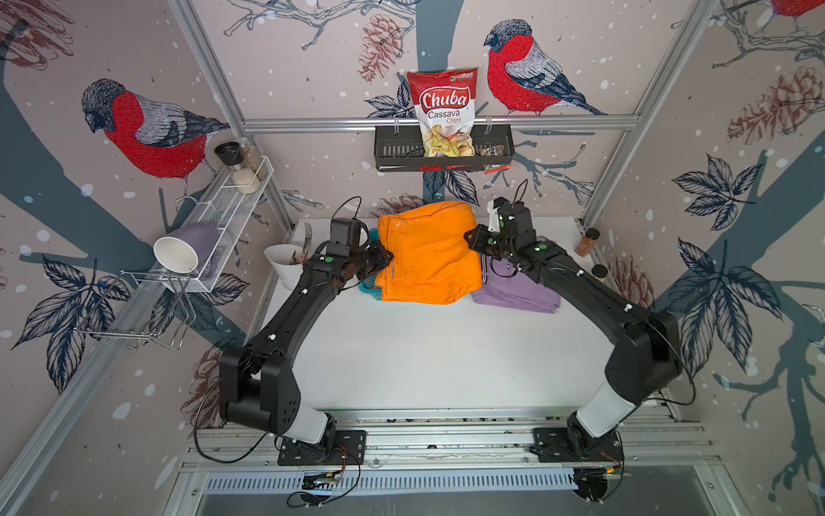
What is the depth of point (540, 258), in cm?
60.3
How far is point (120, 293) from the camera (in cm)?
60.3
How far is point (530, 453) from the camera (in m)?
0.73
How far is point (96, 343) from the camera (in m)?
0.54
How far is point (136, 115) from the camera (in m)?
0.64
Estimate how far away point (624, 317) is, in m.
0.48
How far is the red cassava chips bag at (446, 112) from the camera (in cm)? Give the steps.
Endpoints: (416, 112), (475, 112)
Actual size: about 16.0 cm
Size in pixels = 475 - 416 = 59 px
Focal length: about 310 px
Distance = focal length * actual size / size in pixels = 310 * 16.0 / 59 = 84.1 cm
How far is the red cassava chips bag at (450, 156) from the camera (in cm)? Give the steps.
Endpoints: (425, 157), (475, 155)
Actual size: about 14.3 cm
Size in pixels = sqrt((475 - 425)^2 + (157 - 155)^2) = 50 px
Distance = focal length * actual size / size in pixels = 310 * 14.3 / 50 = 88.7 cm
